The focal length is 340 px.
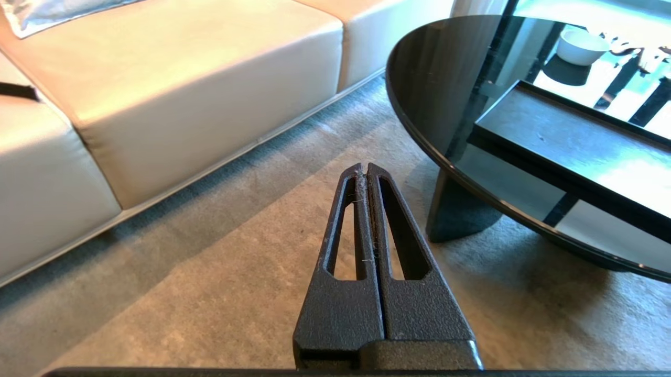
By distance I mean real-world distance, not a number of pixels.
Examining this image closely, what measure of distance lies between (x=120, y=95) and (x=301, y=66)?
503 millimetres

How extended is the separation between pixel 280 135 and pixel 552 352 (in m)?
1.06

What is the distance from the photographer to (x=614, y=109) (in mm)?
741

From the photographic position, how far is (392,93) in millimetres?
713

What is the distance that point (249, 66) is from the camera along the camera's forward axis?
0.85 metres

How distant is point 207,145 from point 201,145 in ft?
0.07

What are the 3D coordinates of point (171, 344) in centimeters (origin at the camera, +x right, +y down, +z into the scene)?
(-37.5, 33.5, 77.4)

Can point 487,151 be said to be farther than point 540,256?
No

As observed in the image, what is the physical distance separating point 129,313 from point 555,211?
3.006 ft

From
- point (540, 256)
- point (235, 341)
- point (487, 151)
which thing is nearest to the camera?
point (487, 151)

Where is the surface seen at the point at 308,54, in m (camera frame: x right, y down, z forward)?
(-0.083, -0.419, 1.007)

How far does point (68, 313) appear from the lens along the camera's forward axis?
80.6 cm

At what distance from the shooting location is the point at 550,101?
724mm

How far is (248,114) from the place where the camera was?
3.125 feet

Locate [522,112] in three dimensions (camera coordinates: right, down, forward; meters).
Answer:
(0.376, -0.170, 0.689)

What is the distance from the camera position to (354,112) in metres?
1.44

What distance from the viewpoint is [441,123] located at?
2.163 feet

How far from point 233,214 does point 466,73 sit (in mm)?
743

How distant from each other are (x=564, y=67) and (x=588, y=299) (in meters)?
0.61

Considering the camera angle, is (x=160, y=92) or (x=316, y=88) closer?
(x=160, y=92)

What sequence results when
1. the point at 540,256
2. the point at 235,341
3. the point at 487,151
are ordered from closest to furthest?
the point at 487,151, the point at 235,341, the point at 540,256

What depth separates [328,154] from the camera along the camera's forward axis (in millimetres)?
1246

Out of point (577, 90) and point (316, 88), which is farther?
point (316, 88)
